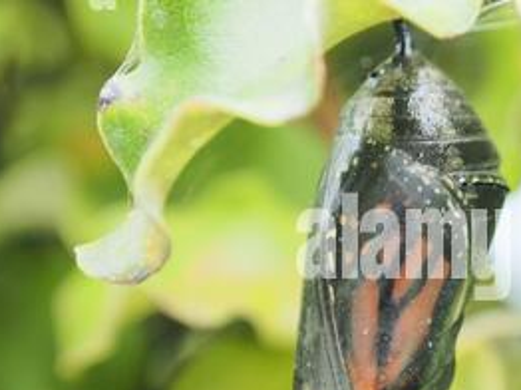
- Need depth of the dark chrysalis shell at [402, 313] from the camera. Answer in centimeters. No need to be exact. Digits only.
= 13
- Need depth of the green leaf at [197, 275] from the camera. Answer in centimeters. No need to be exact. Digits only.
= 18
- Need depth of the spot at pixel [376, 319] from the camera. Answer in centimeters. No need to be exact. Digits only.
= 13
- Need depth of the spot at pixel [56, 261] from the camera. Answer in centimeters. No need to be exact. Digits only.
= 20
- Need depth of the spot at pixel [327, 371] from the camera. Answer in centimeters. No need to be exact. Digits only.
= 14
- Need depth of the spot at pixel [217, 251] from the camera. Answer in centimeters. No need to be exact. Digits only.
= 18
